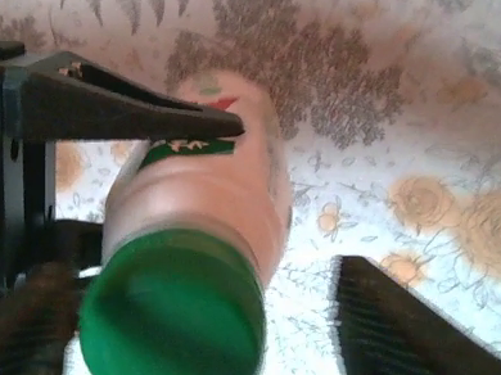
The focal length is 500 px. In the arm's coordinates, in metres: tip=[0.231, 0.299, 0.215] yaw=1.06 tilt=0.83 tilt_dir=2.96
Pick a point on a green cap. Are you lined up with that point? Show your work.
Green cap: pixel (171, 319)
Going straight down, the gripper lands at: (208, 284)
Error right in the picture ≈ -0.008 m
Error up in the picture ≈ -0.007 m
Picture right, in the arm's axes = (cos(yaw), sin(yaw)) = (cos(1.06), sin(1.06)) = (0.489, 0.872)
Picture up, in the arm's axes = (-sin(yaw), cos(yaw)) = (-0.872, 0.489)
Move = error right × picture right + error up × picture up = -0.008 × (0.489, 0.872) + (-0.007) × (-0.872, 0.489) = (0.002, -0.010) m
New position = tip + move = (0.231, 0.299) + (0.002, -0.010) = (0.233, 0.289) m
Length of the move = √(0.002² + (-0.010)²) = 0.010 m
Lined up (within 0.02 m)? 0.010 < 0.02, so yes
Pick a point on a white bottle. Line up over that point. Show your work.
White bottle: pixel (197, 216)
Going straight down, the gripper lands at: (208, 284)
Error right in the picture ≈ -0.009 m
Error up in the picture ≈ 0.016 m
Picture right, in the arm's axes = (cos(yaw), sin(yaw)) = (cos(1.06), sin(1.06)) = (0.489, 0.872)
Picture up, in the arm's axes = (-sin(yaw), cos(yaw)) = (-0.872, 0.489)
Move = error right × picture right + error up × picture up = -0.009 × (0.489, 0.872) + 0.016 × (-0.872, 0.489) = (-0.018, 0.000) m
New position = tip + move = (0.231, 0.299) + (-0.018, 0.000) = (0.213, 0.299) m
Length of the move = √((-0.018)² + 0.000²) = 0.018 m
Lined up to begin with (within 0.02 m)? 0.018 < 0.02, so yes
